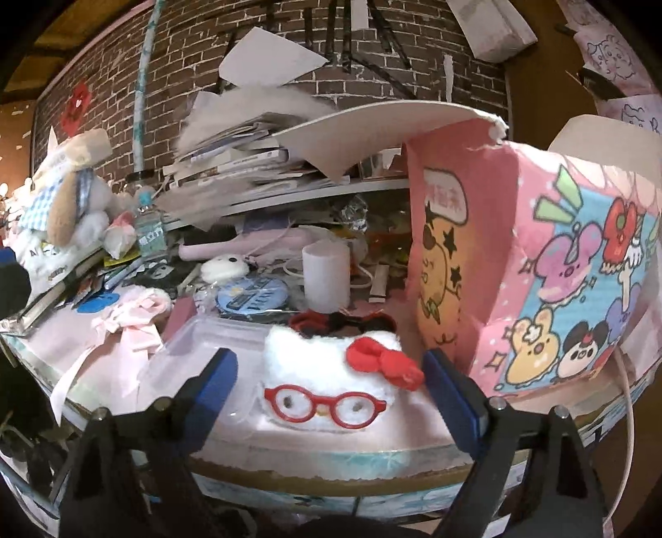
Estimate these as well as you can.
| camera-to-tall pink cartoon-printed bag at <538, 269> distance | 7.1 centimetres |
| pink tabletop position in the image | <290, 435> |
